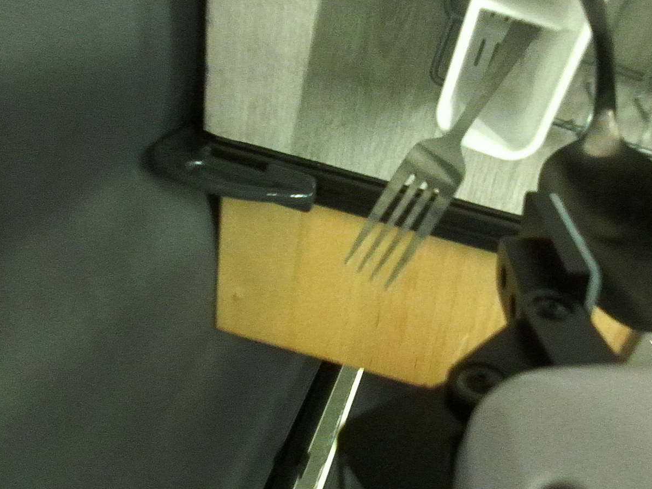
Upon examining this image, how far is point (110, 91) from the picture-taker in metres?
0.312

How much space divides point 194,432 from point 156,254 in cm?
14.4

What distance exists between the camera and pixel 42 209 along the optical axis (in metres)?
0.281

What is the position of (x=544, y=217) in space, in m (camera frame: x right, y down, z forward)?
(0.051, -0.006, 0.132)

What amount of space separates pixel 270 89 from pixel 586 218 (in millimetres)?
240

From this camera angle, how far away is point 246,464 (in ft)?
1.708

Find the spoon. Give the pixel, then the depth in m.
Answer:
[627,228], 0.157 m

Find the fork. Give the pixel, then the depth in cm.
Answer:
(436, 163), 21.6 cm

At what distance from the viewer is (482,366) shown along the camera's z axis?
10.3 cm

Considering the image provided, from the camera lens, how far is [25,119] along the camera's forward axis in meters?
0.264

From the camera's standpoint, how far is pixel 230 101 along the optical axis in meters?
0.372

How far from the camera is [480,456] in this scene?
2.80 inches

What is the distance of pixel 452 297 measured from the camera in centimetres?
39.3

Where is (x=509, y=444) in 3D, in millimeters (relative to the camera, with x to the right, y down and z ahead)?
(23, 25, 70)

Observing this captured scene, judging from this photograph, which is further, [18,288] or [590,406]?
[18,288]

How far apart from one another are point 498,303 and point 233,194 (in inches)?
7.32

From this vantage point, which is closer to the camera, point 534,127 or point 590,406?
point 590,406

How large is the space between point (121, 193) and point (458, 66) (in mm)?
201

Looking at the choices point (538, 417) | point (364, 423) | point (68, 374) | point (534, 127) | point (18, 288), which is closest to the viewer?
point (538, 417)
